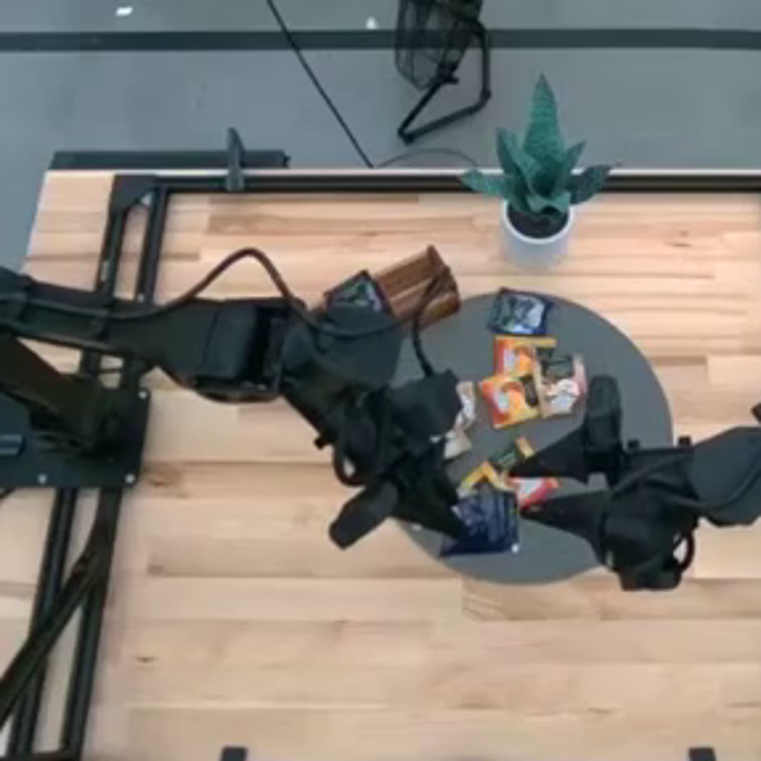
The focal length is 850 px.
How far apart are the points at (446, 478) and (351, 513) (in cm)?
11.8
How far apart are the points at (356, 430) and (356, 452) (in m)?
0.018
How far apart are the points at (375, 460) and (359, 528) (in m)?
0.069
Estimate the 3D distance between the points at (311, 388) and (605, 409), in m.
0.218
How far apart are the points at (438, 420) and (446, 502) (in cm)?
10.1
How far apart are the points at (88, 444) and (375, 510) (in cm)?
46.5
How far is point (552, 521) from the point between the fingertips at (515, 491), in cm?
3.8
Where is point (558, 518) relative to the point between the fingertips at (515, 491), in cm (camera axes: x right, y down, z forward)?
3.5, 2.1, -0.6
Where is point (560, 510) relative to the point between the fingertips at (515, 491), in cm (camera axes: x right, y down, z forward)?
3.8, 1.6, 0.2
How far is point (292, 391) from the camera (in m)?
0.665
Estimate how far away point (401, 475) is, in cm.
66.0
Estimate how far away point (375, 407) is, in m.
0.674
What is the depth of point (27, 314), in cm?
63.3
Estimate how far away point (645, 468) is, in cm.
64.8
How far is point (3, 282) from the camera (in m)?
0.639
